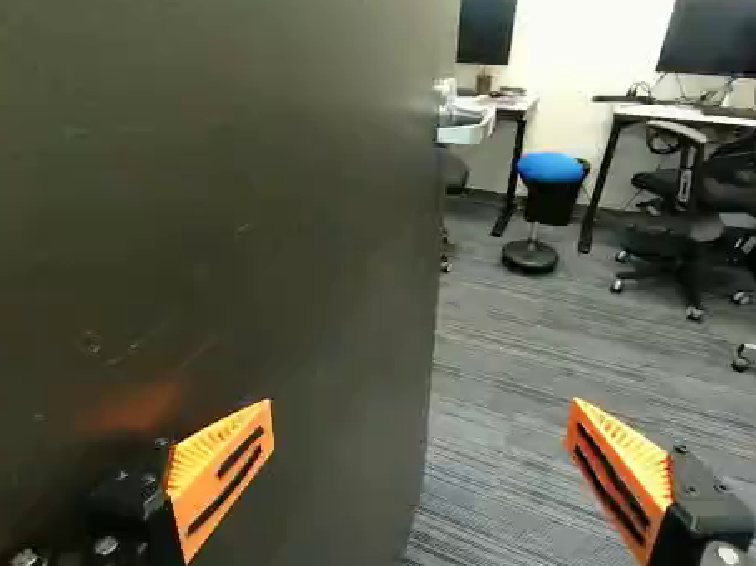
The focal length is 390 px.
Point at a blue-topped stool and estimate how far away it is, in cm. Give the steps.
Location: (550, 175)
Edges: (517, 269), (558, 153)
Span in the image = √((558 - 517)² + (269 - 153)²) = 123 px
Actual span ≈ 61.0 cm
Depth = focal length · actual span / span in the image = 390 · 61.0 / 123 = 193.4 cm
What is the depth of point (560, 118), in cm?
265.2
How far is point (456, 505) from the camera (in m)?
1.127
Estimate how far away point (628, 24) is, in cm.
224.6
